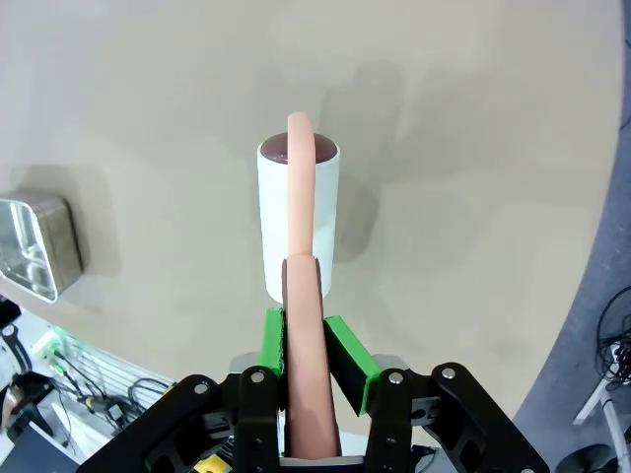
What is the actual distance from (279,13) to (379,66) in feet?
0.270

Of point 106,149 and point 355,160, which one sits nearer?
point 355,160

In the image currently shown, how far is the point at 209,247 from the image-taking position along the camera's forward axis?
31.1cm

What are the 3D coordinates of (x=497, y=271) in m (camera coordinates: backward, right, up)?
(-0.249, 0.138, -0.022)

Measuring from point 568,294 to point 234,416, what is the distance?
0.268m

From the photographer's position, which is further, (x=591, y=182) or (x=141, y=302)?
(x=141, y=302)

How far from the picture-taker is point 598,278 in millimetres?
1019

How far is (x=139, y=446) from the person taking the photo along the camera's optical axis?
0.240 ft

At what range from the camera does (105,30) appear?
254 mm

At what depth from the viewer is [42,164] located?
33.9cm

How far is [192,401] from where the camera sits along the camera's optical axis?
0.305 feet

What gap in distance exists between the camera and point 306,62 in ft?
0.751

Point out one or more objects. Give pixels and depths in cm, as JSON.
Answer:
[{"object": "roller", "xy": [299, 211], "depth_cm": 16.0}]

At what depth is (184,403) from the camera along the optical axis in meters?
0.092

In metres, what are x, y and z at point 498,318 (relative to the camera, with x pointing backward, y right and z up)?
(-0.263, 0.149, -0.062)

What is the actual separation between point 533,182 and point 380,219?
11.7 centimetres

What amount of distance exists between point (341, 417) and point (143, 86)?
1.242 ft

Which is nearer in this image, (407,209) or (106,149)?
(407,209)
